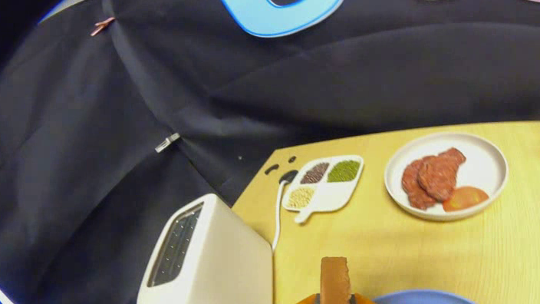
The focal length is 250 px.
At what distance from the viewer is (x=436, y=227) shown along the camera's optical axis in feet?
0.89

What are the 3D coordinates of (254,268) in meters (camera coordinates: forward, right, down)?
(0.328, -0.031, 0.188)

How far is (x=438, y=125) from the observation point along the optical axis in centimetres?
49.7

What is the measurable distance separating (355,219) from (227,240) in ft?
0.68

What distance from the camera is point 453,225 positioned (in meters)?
0.26

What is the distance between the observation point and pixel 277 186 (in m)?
0.61

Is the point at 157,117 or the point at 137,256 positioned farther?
the point at 157,117

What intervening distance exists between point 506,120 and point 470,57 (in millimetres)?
191

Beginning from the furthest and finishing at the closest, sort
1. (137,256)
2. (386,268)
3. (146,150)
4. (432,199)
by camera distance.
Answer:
1. (146,150)
2. (137,256)
3. (432,199)
4. (386,268)

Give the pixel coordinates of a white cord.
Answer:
(278, 223)

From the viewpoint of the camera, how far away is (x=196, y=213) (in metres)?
0.34

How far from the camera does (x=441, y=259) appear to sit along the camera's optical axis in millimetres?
226

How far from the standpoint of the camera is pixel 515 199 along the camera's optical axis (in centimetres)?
22.0

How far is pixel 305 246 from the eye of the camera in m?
0.38

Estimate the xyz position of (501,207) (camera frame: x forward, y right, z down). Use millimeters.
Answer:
(227, 310, 72)

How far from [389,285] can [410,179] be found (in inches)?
8.03

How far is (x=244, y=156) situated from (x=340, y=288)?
2.868ft

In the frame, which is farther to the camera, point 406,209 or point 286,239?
point 286,239
